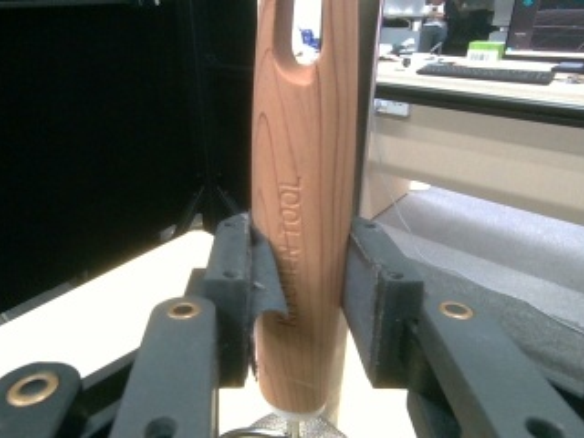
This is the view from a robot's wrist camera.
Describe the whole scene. Two dark gripper jaws close around a brown, wood-grained handle with embossed lettering and a hole near its top. Behind it on the right is a desk with a keyboard and part of a monitor, above a grey floor. The left background is mostly black, with a pale tabletop below.
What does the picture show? A dark robot gripper holds an upright, wood-grained handle of a kitchen tool above a light-coloured surface.
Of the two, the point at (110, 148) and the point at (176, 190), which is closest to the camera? point at (110, 148)
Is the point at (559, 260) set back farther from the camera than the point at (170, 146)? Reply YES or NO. YES
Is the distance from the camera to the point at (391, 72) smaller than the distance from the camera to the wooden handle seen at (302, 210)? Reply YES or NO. NO
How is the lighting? The lighting is uneven, with a bright, washed-out tabletop and a very dark area on the left.
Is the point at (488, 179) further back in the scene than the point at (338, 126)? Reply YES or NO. YES
